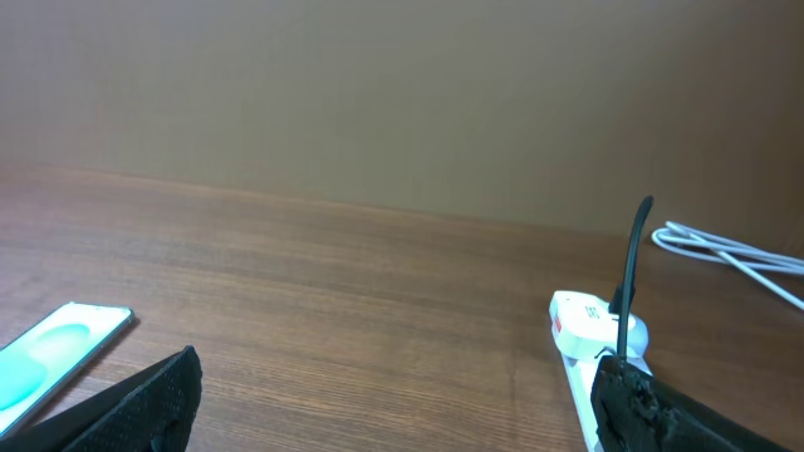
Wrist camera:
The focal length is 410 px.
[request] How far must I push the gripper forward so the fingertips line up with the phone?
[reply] About 16.8 cm.
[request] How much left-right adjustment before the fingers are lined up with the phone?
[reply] Close to 27.5 cm left.
